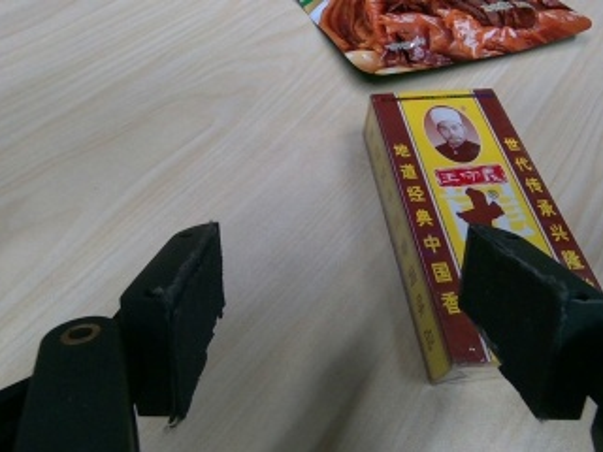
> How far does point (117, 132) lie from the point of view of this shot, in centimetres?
Approx. 19.5 centimetres.
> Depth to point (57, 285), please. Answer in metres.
Approx. 0.154 metres.
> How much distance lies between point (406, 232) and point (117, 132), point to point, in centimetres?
Approx. 14.2 centimetres.
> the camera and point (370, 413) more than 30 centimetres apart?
No.
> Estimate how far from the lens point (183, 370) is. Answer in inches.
Approx. 2.9 inches.
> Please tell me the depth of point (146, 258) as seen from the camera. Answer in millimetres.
Approx. 161 millimetres.
